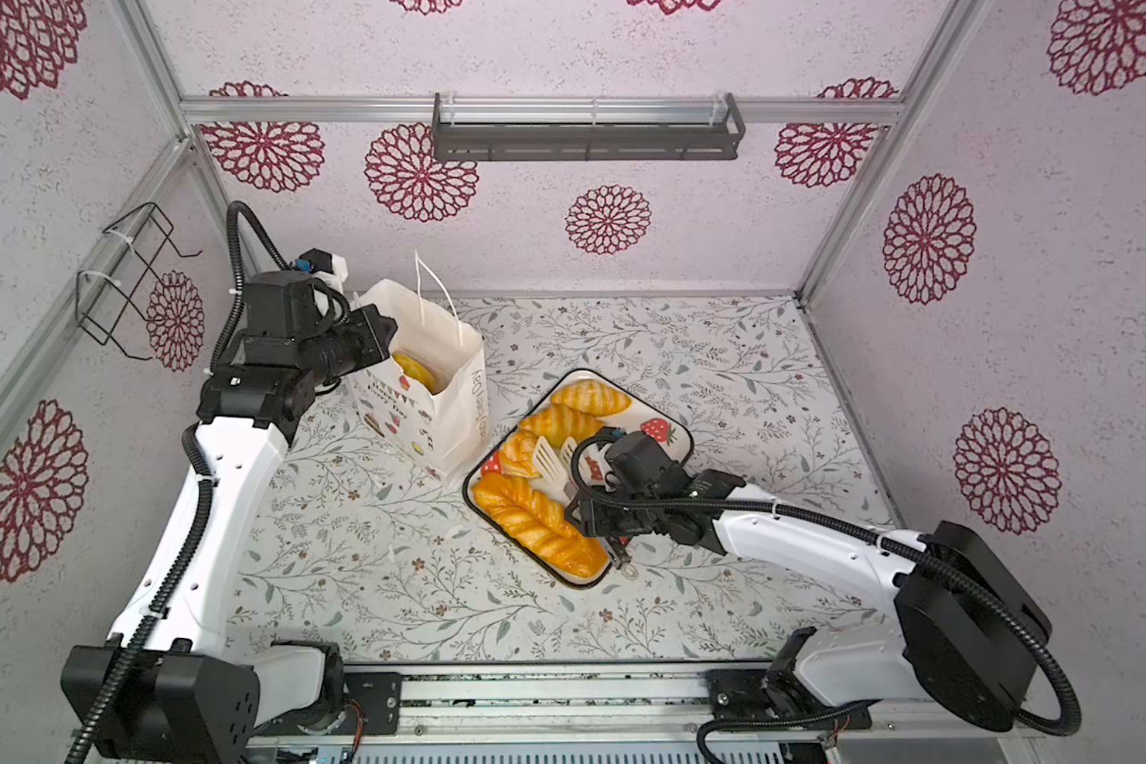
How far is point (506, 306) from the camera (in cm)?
122.7
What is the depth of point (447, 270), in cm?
124.5
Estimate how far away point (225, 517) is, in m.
0.446
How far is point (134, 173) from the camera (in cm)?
86.6
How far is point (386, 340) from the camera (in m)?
0.716
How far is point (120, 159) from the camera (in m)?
0.833
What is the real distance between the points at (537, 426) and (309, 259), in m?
0.484
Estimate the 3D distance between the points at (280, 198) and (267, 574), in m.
0.672
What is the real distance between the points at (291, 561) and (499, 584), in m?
0.320
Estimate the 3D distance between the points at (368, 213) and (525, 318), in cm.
37.8
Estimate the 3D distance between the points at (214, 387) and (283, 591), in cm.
48.5
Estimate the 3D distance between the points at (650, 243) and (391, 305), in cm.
57.3
